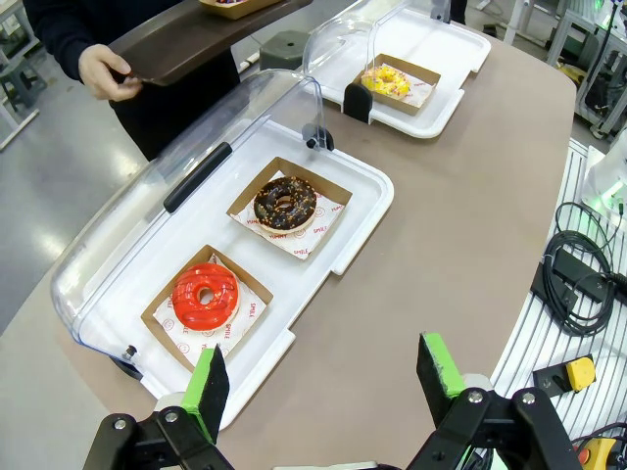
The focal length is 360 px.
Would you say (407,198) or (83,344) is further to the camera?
(407,198)

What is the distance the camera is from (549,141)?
1.964 feet

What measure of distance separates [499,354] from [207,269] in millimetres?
421

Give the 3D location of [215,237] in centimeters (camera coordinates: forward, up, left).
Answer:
(52.5, 0.4, 14.9)

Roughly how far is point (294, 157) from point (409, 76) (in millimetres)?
327

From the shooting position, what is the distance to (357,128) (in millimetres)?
621

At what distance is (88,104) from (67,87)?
553 millimetres

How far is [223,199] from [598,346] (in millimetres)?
792

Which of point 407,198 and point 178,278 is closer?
point 178,278

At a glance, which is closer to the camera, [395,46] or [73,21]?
[73,21]

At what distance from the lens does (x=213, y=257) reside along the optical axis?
1.616 feet

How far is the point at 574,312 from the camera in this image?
22.13 inches

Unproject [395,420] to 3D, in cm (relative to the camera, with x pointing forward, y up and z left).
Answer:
(40.2, -22.9, -10.4)

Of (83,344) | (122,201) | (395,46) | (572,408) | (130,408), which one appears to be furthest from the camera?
(395,46)

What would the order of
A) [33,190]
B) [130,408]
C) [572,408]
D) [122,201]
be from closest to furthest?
1. [122,201]
2. [130,408]
3. [572,408]
4. [33,190]

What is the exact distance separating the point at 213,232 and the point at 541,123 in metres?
0.693

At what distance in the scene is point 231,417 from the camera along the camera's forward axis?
390 millimetres

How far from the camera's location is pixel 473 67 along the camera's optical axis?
67.0cm

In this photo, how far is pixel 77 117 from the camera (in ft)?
6.933

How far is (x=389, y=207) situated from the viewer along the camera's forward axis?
541 millimetres

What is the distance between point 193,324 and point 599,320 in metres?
0.765

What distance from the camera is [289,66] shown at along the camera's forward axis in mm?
1577

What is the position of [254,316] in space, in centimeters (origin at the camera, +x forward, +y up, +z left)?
(46.2, -10.3, 7.9)
